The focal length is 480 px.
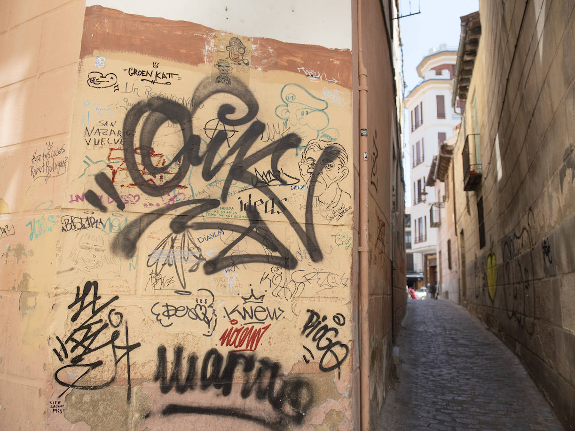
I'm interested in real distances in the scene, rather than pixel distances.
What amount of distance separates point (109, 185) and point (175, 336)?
1277mm

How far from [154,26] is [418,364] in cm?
642

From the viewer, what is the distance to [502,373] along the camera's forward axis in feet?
23.0

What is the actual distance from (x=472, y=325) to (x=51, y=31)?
1083 centimetres

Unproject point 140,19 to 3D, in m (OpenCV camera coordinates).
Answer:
(-1.23, -1.64, 4.00)

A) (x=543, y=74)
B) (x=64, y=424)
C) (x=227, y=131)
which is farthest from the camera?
(x=543, y=74)

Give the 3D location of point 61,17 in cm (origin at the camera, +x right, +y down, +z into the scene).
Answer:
(-196, -173, 416)

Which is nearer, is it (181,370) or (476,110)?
(181,370)

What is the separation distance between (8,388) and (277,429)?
2080 millimetres

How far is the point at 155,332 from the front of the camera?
3609 millimetres

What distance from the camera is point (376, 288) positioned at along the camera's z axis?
214 inches

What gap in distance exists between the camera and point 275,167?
4009 mm

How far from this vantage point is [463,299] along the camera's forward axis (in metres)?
16.3

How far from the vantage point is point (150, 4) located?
4.04 meters

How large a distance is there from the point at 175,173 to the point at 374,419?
3.01 m

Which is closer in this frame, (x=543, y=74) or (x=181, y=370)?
(x=181, y=370)

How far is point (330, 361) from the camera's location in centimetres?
382

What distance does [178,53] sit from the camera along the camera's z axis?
3.98 metres

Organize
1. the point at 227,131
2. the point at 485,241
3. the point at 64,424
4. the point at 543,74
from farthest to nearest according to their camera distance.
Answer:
1. the point at 485,241
2. the point at 543,74
3. the point at 227,131
4. the point at 64,424

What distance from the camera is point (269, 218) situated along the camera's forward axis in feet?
12.9

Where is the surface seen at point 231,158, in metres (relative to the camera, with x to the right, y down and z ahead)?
(-0.47, -0.48, 3.96)

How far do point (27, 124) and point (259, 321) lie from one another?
8.68 ft

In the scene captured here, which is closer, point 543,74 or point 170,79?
point 170,79
